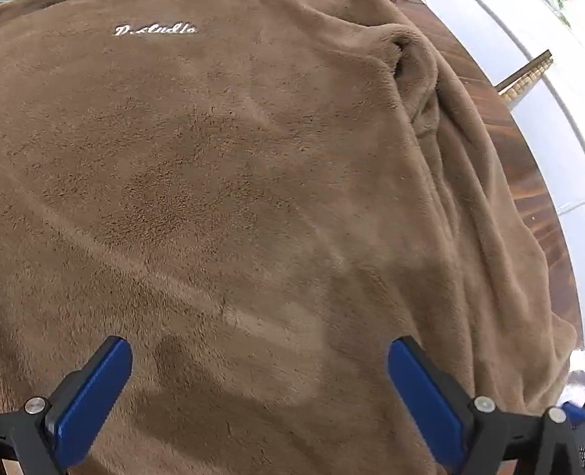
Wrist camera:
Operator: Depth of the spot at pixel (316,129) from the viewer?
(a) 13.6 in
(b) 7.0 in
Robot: (b) 7.0 in
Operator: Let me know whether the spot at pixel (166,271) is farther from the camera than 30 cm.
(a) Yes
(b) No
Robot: (b) No
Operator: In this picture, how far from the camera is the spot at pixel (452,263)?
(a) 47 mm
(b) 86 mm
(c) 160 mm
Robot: (c) 160 mm
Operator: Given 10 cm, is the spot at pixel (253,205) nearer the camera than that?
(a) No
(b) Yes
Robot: (a) No
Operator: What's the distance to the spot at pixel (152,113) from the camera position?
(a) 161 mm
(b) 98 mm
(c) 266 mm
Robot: (a) 161 mm
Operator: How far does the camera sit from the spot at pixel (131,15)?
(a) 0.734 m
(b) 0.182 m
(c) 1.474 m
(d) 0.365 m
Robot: (b) 0.182 m
